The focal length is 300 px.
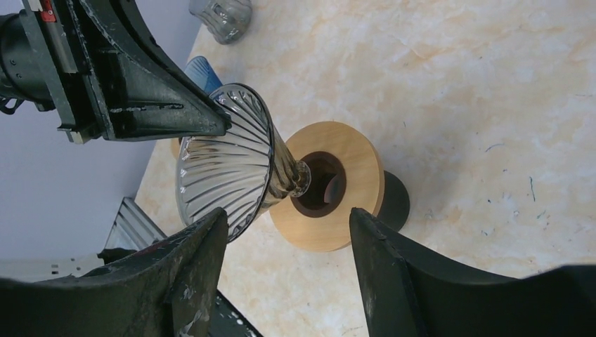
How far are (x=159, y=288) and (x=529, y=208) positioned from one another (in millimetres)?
344

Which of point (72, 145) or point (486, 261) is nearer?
point (486, 261)

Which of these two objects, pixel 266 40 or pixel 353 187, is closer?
pixel 353 187

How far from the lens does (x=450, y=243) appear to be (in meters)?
0.33

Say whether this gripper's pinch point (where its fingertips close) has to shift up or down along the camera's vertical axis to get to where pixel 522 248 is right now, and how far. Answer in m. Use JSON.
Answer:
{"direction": "down", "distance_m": 0.055}

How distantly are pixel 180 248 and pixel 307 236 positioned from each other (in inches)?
7.43

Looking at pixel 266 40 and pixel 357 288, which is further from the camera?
pixel 266 40

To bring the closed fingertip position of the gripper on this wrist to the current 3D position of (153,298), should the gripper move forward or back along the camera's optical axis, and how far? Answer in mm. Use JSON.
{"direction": "back", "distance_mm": 80}

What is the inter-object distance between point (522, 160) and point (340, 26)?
323 millimetres

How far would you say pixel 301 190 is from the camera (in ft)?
0.86

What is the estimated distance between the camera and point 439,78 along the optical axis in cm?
37.2

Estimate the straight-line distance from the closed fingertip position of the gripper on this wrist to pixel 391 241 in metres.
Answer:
0.06

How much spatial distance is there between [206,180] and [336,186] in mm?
116

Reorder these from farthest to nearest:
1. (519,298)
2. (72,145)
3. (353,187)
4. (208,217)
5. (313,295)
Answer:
1. (72,145)
2. (313,295)
3. (353,187)
4. (208,217)
5. (519,298)

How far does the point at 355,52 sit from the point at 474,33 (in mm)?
157

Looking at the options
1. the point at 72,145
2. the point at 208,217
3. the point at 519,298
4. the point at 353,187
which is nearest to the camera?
the point at 519,298

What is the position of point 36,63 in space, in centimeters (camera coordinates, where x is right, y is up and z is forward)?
(-16.5, 6.8, 19.0)

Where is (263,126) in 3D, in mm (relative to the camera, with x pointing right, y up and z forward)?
(-25, 31, 214)

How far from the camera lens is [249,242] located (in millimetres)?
505

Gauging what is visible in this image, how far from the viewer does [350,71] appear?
1.485 feet

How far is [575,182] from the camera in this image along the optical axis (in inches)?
11.00

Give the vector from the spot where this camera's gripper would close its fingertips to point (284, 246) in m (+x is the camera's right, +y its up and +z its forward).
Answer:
(-0.016, -0.094, 0.313)

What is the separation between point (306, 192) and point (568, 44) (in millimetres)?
303

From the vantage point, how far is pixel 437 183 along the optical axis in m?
0.35

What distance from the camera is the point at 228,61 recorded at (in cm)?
64.1

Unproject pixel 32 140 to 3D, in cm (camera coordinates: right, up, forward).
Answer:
(-54.9, 6.3, 62.1)

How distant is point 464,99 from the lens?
35.1cm
